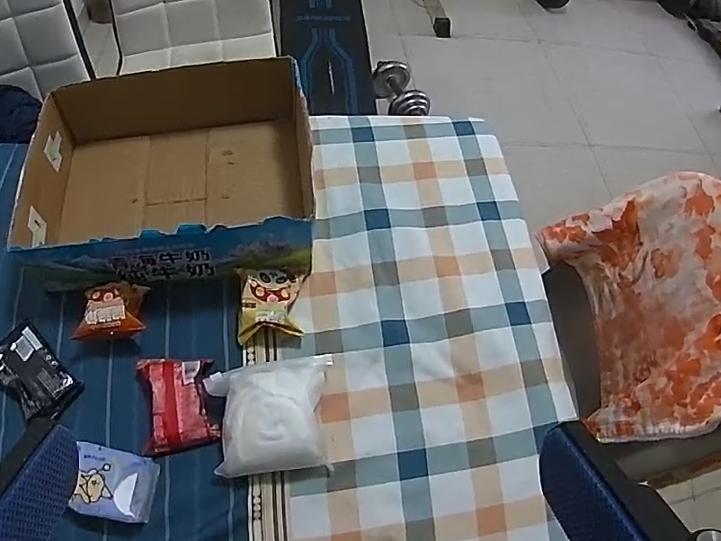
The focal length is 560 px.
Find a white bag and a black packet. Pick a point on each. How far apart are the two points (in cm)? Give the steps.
White bag: pixel (273, 415), depth ~ 49.6 cm
Black packet: pixel (31, 370), depth ~ 55.7 cm
Difference across the image ~ 27.8 cm
Depth difference = 55.7 - 49.6 = 6.1 cm
Straight-line distance = sqrt(difference across the image**2 + depth difference**2) = sqrt(27.8**2 + 6.1**2) = 28.5 cm
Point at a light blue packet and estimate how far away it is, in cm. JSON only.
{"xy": [113, 480], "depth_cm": 48.1}
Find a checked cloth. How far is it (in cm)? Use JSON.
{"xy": [422, 303], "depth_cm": 60.4}
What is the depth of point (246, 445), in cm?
48.9
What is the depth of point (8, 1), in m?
0.984
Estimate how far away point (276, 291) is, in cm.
58.4
